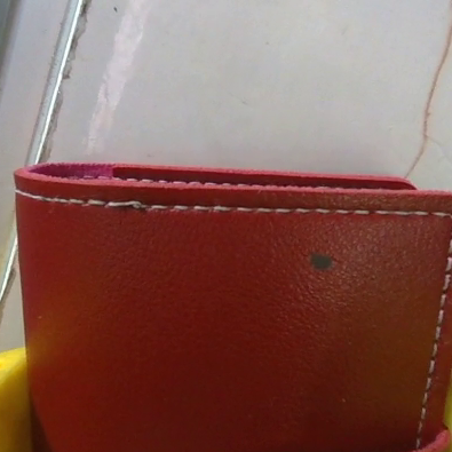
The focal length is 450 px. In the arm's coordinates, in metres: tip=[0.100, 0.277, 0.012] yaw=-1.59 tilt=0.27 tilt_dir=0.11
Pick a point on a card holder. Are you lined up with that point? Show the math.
Card holder: at (237, 326)
Where the gripper would land: (229, 371)
Gap right in the image ≈ 0.002 m
Gap up in the image ≈ 0.022 m
Image right, in the arm's axes = (cos(yaw), sin(yaw)) = (cos(-1.59), sin(-1.59)) = (-0.019, -1.000)
Image up, in the arm's axes = (-sin(yaw), cos(yaw)) = (1.000, -0.019)
Move = gap right * image right + gap up * image up = 0.002 * (-0.019, -1.000) + 0.022 * (1.000, -0.019) = (0.022, -0.002) m
Goal = tip + move = (0.100, 0.277) + (0.022, -0.002) = (0.122, 0.275) m
Length of the move = sqrt(0.022^2 + (-0.002)^2) = 0.022 m
Lined up (within 0.02 m)? 0.022 >= 0.02, so no
